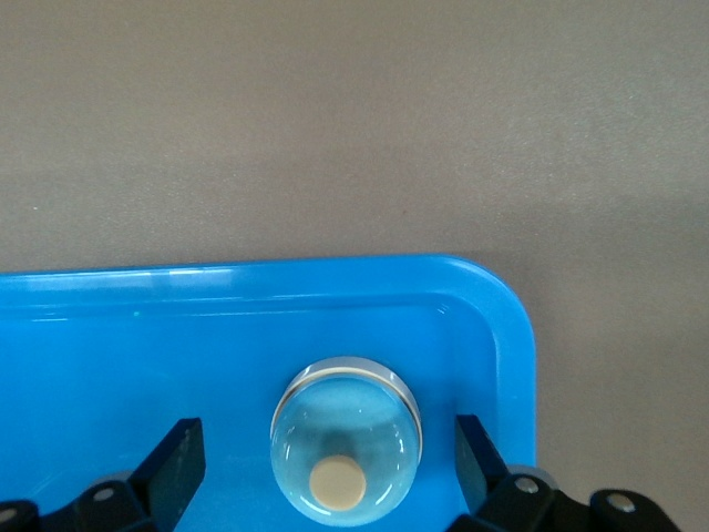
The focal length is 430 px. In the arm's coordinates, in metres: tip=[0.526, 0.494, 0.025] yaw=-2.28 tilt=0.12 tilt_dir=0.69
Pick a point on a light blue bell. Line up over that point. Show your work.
Light blue bell: at (347, 440)
Going straight down, the gripper lands at: (329, 423)
Error right in the image ≈ 0.008 m
Error up in the image ≈ -0.001 m
Image right, in the arm's axes = (cos(yaw), sin(yaw)) = (cos(-2.28), sin(-2.28)) = (-0.651, -0.759)
Image up, in the arm's axes = (-sin(yaw), cos(yaw)) = (0.759, -0.651)
Move = error right × image right + error up × image up = 0.008 × (-0.651, -0.759) + (-0.001) × (0.759, -0.651) = (-0.006, -0.005) m
New position = tip + move = (0.526, 0.494) + (-0.006, -0.005) = (0.520, 0.489) m
Length of the move = √((-0.006)² + (-0.005)²) = 0.008 m
Already lined up (within 0.02 m)? 0.008 < 0.02, so yes
